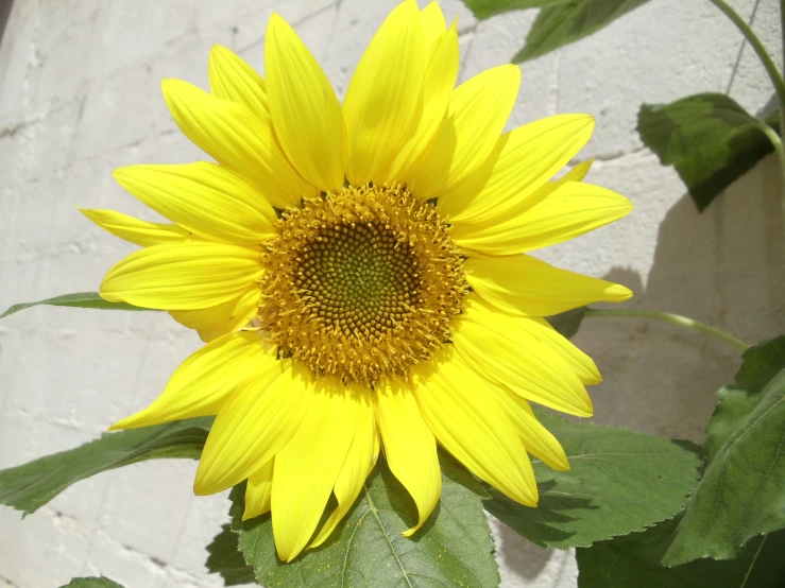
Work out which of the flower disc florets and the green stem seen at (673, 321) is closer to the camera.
The flower disc florets.

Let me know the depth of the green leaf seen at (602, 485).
That's 37.0cm.

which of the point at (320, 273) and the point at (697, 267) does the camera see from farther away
The point at (697, 267) is deeper.

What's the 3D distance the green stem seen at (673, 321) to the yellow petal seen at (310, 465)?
18.7cm

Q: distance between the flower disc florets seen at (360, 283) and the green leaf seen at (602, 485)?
My estimate is 12.0cm.

